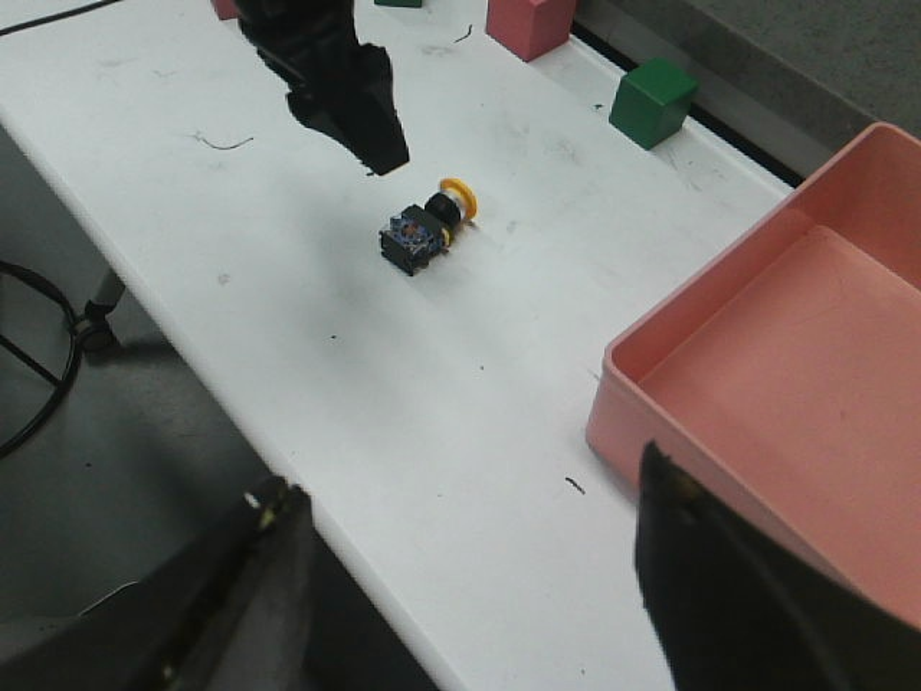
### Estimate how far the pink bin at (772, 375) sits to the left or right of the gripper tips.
21.5 cm to the right

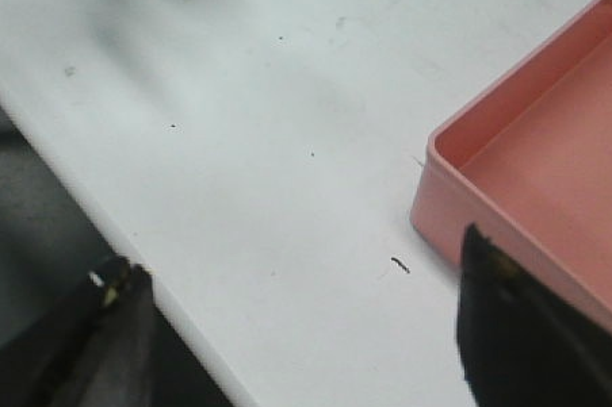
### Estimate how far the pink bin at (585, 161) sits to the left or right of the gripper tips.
21.5 cm to the right

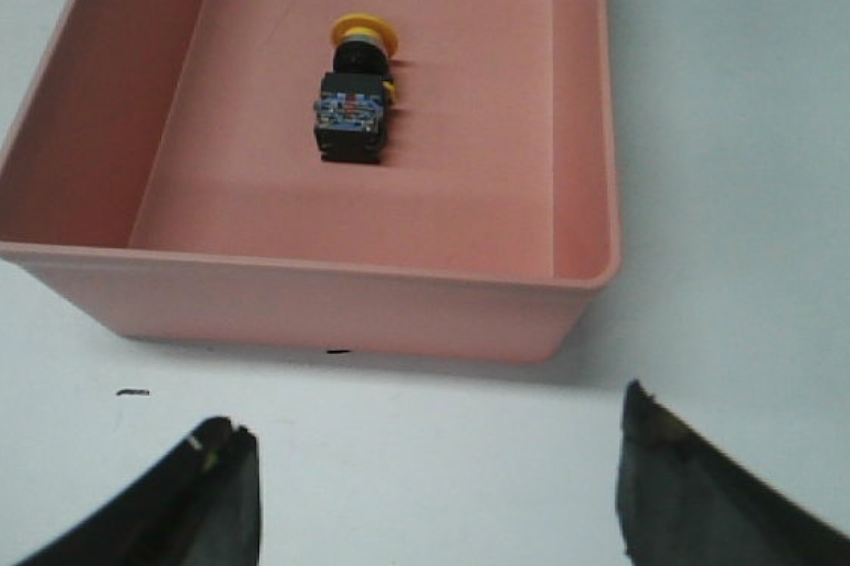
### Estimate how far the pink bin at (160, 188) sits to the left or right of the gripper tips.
14.2 cm to the left

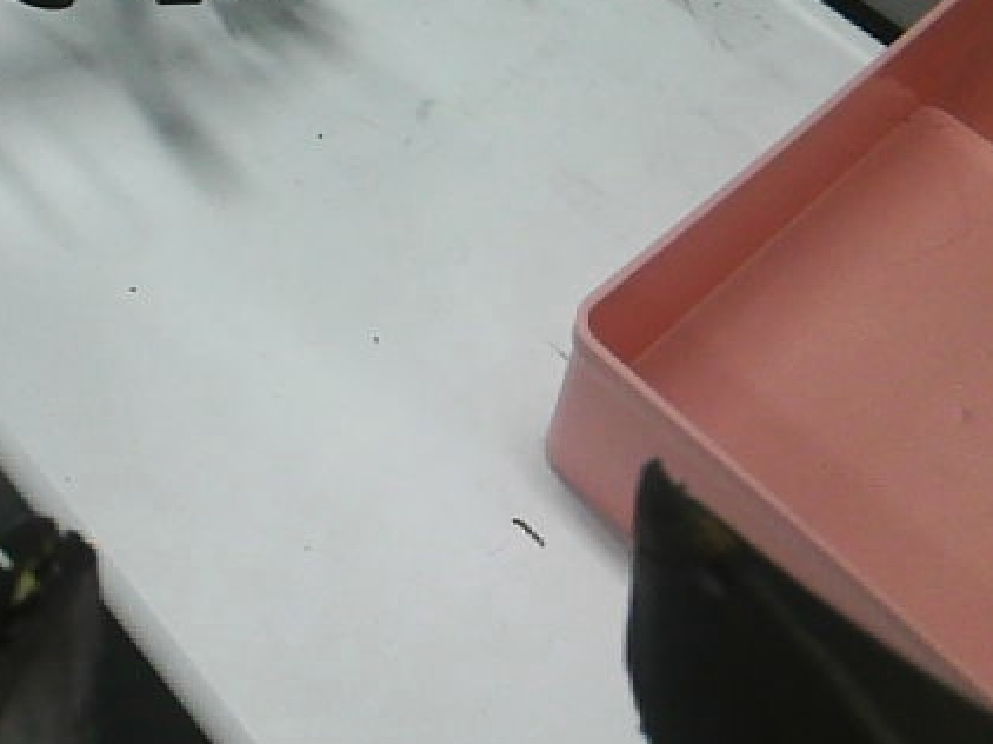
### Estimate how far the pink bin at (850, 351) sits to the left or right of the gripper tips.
21.4 cm to the right

